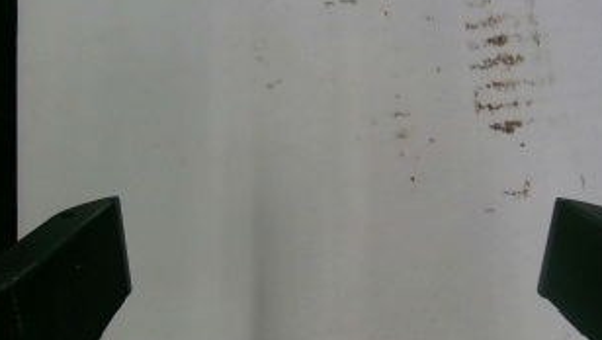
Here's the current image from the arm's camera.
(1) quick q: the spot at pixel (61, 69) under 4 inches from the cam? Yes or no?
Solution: no
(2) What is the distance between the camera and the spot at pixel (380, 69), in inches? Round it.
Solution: Seen from the camera, the spot at pixel (380, 69) lies at a depth of 8 inches.
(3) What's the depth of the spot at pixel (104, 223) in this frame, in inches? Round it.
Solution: The camera sees the spot at pixel (104, 223) at a depth of 3 inches.
